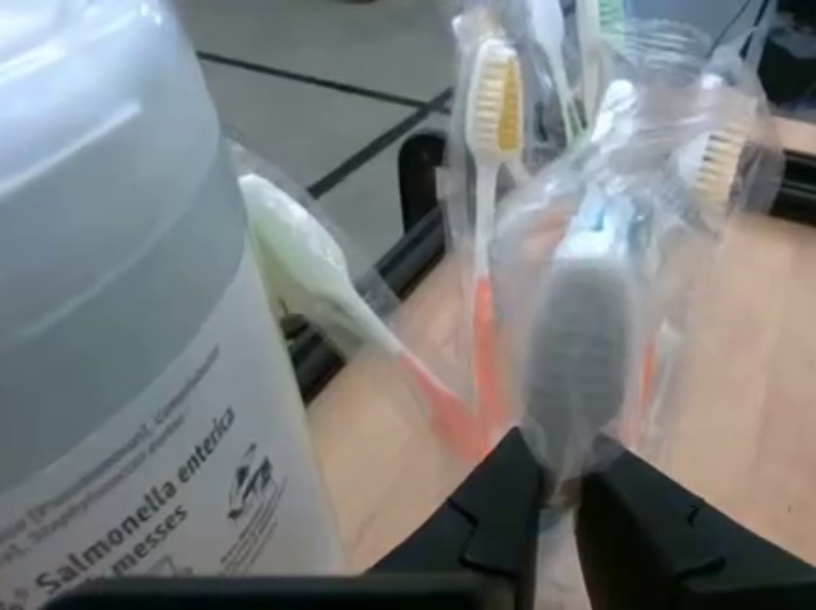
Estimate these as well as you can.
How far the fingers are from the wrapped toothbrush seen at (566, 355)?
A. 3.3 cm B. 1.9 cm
A. 3.3 cm
